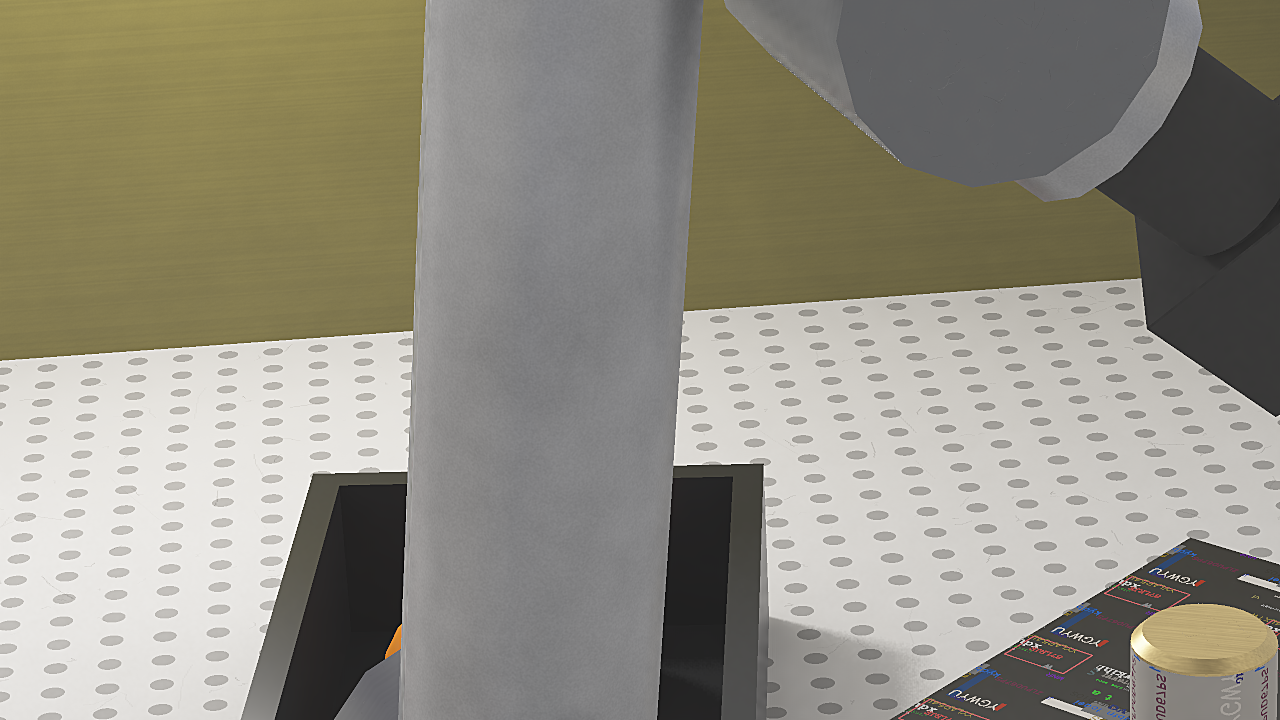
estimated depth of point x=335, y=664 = 1.67 m
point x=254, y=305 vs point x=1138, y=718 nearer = point x=1138, y=718
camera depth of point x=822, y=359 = 2.01 m
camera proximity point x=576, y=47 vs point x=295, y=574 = point x=576, y=47
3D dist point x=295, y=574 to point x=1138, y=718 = 0.39 m
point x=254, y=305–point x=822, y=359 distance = 0.31 m
